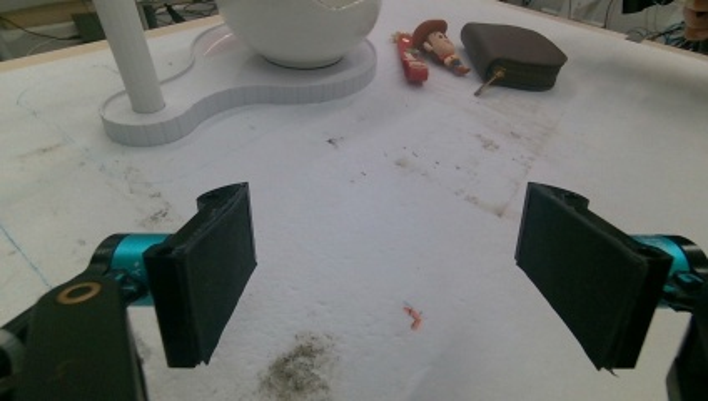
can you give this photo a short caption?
gripper over a smudged white table
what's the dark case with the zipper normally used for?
it's normally used for holding and protecting small items.
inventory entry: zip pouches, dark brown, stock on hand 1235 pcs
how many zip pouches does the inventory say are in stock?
the inventory lists 1235 pcs in stock.
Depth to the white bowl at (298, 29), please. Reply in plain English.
Roughly 26.1 centimetres from the viewpoint.
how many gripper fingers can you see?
two
